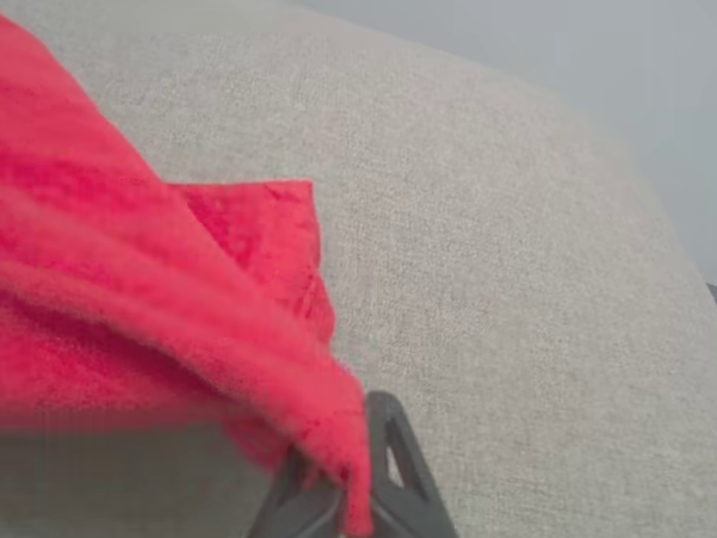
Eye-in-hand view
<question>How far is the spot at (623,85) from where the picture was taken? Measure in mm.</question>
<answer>776 millimetres.</answer>
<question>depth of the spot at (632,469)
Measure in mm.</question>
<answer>214 millimetres.</answer>
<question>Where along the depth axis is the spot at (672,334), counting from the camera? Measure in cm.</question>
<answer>28.4 centimetres.</answer>
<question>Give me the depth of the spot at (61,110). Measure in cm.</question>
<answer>22.0 centimetres.</answer>
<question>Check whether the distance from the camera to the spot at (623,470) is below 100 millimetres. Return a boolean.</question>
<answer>False</answer>
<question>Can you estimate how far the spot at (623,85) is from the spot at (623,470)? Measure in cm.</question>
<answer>67.8 centimetres.</answer>
